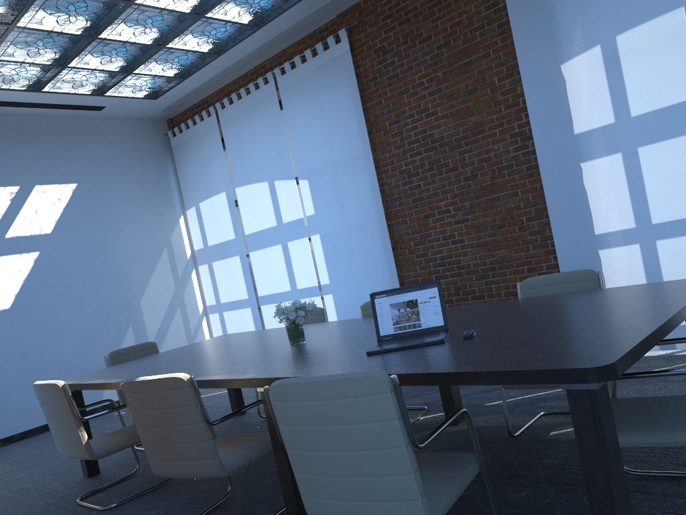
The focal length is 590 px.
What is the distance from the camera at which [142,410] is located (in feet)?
10.1

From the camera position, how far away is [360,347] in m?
3.27

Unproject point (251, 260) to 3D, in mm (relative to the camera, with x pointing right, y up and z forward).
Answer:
(-1268, 287, 8234)

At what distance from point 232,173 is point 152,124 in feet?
5.92

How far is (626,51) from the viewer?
4.68m

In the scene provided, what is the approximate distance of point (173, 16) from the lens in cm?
588

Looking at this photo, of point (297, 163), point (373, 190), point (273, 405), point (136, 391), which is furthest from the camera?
point (297, 163)

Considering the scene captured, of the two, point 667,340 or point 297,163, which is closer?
point 667,340

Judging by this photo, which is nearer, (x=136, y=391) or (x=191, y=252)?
(x=136, y=391)

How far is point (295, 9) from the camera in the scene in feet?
20.6

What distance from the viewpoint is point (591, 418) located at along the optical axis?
193cm

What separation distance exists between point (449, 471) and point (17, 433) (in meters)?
6.56

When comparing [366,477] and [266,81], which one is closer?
[366,477]

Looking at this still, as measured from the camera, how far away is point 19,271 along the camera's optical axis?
291 inches

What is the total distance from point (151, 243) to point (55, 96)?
2350 mm

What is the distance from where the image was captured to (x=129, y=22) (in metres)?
5.81

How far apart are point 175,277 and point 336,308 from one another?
2974 mm

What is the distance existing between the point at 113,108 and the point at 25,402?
13.1 feet

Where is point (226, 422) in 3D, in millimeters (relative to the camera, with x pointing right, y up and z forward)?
(-1128, -1372, 5759)

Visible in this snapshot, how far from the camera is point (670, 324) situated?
2291 mm

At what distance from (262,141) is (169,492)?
4883mm

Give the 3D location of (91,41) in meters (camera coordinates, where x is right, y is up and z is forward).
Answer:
(-2.55, 2.43, 6.02)

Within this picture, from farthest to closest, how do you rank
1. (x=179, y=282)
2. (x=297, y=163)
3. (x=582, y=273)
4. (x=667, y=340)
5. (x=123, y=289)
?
(x=179, y=282) > (x=123, y=289) > (x=297, y=163) > (x=582, y=273) > (x=667, y=340)
